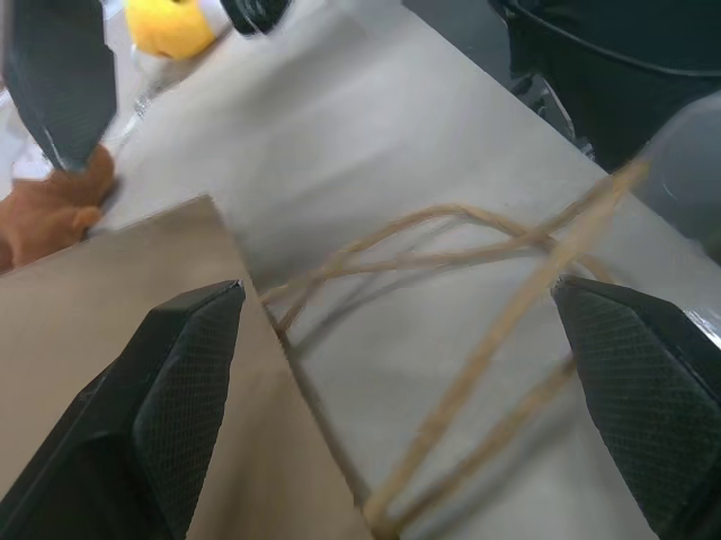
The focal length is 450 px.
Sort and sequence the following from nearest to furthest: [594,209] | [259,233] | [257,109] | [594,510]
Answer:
[594,510] < [594,209] < [259,233] < [257,109]

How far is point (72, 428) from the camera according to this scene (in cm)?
5.7

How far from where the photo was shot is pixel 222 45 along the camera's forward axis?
12.95 inches

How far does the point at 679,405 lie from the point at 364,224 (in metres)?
0.112

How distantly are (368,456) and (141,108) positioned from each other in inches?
13.06

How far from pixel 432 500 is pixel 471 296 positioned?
5.3 centimetres

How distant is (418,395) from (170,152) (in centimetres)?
23.2

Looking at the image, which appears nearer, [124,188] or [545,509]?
[545,509]

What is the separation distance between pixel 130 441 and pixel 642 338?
0.077 metres

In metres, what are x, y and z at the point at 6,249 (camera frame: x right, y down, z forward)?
(-0.207, -0.013, 0.256)

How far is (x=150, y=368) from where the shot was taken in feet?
0.208

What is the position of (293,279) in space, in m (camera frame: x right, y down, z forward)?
(-0.024, 0.003, 0.159)

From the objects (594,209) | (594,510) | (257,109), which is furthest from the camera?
(257,109)

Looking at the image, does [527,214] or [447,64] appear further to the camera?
[447,64]

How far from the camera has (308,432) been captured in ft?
0.402

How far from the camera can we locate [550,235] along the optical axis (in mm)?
122

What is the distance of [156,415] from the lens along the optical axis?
6.1cm

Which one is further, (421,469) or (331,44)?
(331,44)

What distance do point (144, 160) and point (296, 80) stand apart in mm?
117

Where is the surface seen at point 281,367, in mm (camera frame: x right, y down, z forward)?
(-25, 30, 141)

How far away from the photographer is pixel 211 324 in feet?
0.271

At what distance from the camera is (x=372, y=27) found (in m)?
0.238

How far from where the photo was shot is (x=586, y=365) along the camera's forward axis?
0.088 m
